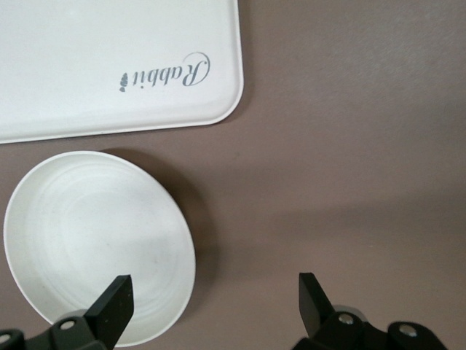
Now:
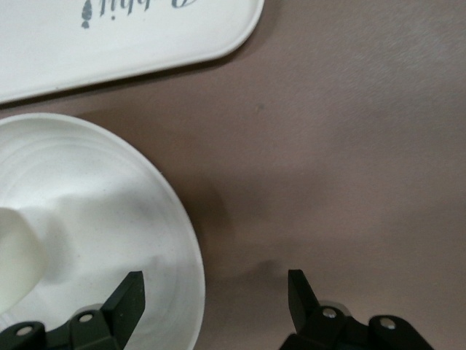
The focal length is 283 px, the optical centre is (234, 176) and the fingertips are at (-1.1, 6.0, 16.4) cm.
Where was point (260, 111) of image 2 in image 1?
[238, 157]
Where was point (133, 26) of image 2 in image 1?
[155, 94]
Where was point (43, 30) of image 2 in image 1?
[92, 90]
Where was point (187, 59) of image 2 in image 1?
[191, 122]
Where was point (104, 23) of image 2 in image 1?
[135, 90]
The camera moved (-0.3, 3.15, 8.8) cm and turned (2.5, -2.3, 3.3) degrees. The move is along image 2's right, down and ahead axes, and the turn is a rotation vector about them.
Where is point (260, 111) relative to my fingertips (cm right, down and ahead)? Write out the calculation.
Same point in image 1: (238, 157)
Lens distortion: small
With the camera's turn undone = (238, 157) rotated by (-2.5, 2.3, -3.3) degrees = (249, 169)
Parallax in y = 169 − 111 = 58 px
Pixels from centre = 169 − 176 = -7 px
Depth = (focal length × move down − pixels from centre × move ahead) / parallax = (283 × 3.15 − (-7) × 8.8) / 58 = (891.45 − (-61.6)) / 58 = 953.05 / 58 = 16.4 cm
Right of the camera = (x − centre x) × depth / focal length = (260 − 234) × 16.4 / 283 = 1.5 cm
Down from the camera = (y − centre y) × depth / focal length = (111 − 176) × 16.4 / 283 = -3.8 cm
Offset = (right, down, depth) − fingertips = (1.5, -3.8, 16.4) − (-1.1, 6.0, 16.4) = (2.6, -9.8, 0.0) cm
Is that point where the fingertips would close? no
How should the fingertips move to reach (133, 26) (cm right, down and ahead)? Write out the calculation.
Same point in image 1: (155, 94)
Lens distortion: small
With the camera's turn undone = (155, 94) rotated by (-2.5, 2.3, -3.3) degrees = (164, 112)
Parallax in y = 112 − 26 = 86 px
Pixels from centre = 112 − 176 = -64 px
Depth = (focal length × move down − pixels from centre × move ahead) / parallax = (283 × 3.15 − (-64) × 8.8) / 86 = (891.45 − (-563.2)) / 86 = 1454.65 / 86 = 16.9 cm
Right of the camera = (x − centre x) × depth / focal length = (133 − 234) × 16.9 / 283 = -6.0 cm
Down from the camera = (y − centre y) × depth / focal length = (26 − 176) × 16.9 / 283 = -9.0 cm
Offset = (right, down, depth) − fingertips = (-6.0, -9.0, 16.9) − (-1.1, 6.0, 16.4) = (-4.9, -15.0, 0.5) cm
Is that point where the fingertips would close? no
